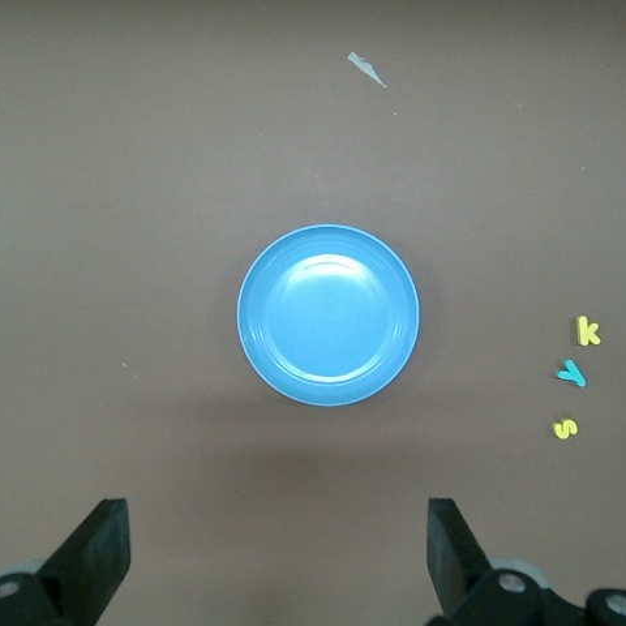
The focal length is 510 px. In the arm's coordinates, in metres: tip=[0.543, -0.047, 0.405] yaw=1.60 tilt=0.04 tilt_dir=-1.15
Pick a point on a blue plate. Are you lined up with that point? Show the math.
Blue plate: pixel (329, 314)
Where the gripper would land: (316, 336)
Gap right in the picture: about 0.015 m
Gap up in the picture: about 0.024 m
Picture right, in the arm's axes = (cos(yaw), sin(yaw)) = (cos(1.60), sin(1.60)) = (-0.029, 1.000)
Picture up, in the arm's axes = (-sin(yaw), cos(yaw)) = (-1.000, -0.029)
Move = gap right * picture right + gap up * picture up = 0.015 * (-0.029, 1.000) + 0.024 * (-1.000, -0.029) = (-0.024, 0.014) m
New position = tip + move = (0.543, -0.047) + (-0.024, 0.014) = (0.519, -0.033) m
Length of the move = sqrt((-0.024)^2 + 0.014^2) = 0.028 m
Lined up (within 0.02 m)? 0.028 >= 0.02, so no
